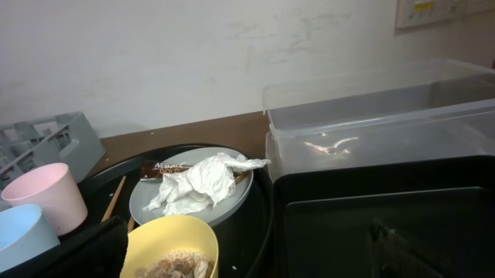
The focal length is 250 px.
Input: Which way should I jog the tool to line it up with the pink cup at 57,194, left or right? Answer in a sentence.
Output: The lateral correction needed for the pink cup at 57,194 is to the left.
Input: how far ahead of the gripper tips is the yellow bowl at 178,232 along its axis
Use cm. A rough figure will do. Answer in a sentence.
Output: Moving straight along its axis, the tool tip reaches the level of the yellow bowl at 178,232 after 14 cm.
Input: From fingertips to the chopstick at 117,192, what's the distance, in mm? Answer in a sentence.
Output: The distance separating the chopstick at 117,192 from the fingertips is 389 mm.
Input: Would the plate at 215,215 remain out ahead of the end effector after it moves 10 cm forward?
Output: Yes
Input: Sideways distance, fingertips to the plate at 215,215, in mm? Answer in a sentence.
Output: The lateral move that lines the hand up with the plate at 215,215 is 41 mm left.
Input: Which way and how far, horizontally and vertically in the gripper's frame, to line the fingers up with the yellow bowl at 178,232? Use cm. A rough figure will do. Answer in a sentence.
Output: To line the gripper up with the yellow bowl at 178,232 in its own frame, it should move 8 cm left and 14 cm down.
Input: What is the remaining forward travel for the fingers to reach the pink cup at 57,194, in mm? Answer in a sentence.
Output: Ignoring sideways offset, the pink cup at 57,194 is ahead of the fingertips along the tool axis by 190 mm.
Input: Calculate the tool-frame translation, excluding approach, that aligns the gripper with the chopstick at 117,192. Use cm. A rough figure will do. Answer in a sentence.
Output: The in-plane displacement from the gripper axis to the chopstick at 117,192 amounts to 21 cm left and 18 cm down.
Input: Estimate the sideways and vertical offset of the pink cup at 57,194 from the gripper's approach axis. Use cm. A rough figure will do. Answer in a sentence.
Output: The in-plane displacement from the gripper axis to the pink cup at 57,194 amounts to 25 cm left and 13 cm down.
